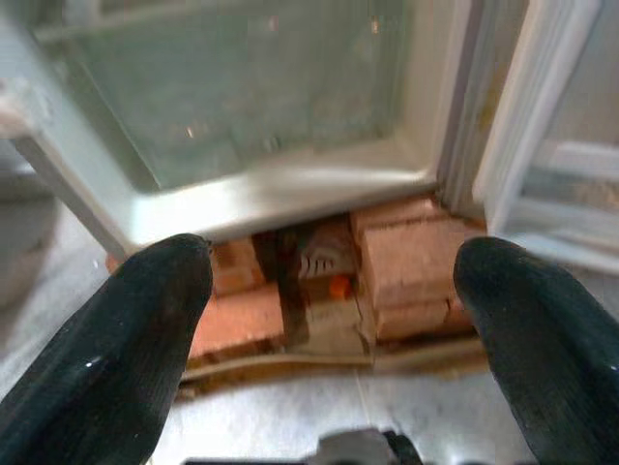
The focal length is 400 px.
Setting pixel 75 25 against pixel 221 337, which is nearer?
pixel 75 25

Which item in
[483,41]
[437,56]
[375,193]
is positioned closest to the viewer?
[483,41]

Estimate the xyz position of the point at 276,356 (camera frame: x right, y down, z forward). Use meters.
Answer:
(-0.050, 0.173, 0.550)

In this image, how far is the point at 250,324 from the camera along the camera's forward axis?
596 mm

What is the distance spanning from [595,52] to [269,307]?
0.490 m

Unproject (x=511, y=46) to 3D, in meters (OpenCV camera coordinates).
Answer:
(0.155, -0.144, 0.308)

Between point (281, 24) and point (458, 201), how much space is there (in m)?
0.287

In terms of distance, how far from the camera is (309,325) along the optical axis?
65.4 centimetres

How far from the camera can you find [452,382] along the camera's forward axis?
0.579 m

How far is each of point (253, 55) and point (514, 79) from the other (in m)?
0.269

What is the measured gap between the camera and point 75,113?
1.350ft

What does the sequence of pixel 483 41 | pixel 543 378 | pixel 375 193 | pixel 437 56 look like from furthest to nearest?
pixel 375 193 > pixel 437 56 > pixel 483 41 > pixel 543 378

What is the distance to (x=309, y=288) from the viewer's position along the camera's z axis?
69.4 cm

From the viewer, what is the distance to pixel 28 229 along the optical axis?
0.868 meters

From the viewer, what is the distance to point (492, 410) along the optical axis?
21.67 inches

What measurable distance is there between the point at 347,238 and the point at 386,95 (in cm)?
29.1

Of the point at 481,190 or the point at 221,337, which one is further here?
the point at 221,337

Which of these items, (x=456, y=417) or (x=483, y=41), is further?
(x=456, y=417)

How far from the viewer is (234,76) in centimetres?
44.9

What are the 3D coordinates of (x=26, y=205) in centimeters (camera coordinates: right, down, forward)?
(-66.0, -5.8, 91.4)

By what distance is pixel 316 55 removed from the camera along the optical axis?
455mm

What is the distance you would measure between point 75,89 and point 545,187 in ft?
1.516

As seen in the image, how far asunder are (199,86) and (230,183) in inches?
5.34
